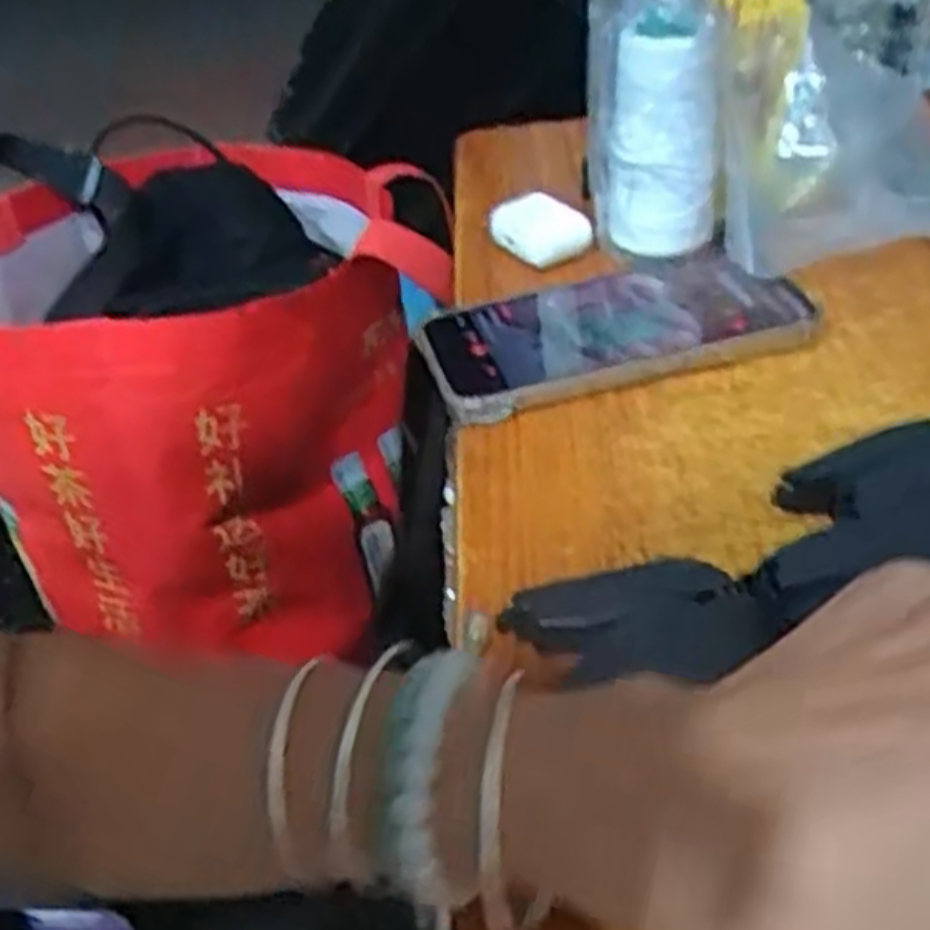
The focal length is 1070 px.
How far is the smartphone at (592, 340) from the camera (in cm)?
47.0
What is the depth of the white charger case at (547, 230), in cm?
53.3
